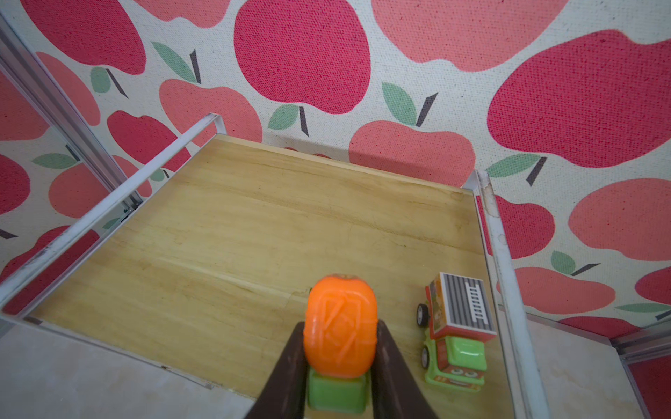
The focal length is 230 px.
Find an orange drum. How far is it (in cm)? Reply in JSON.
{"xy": [341, 322], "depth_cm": 7.5}
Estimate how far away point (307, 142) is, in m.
0.39
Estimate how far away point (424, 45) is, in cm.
26.6
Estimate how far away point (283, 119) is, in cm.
37.1
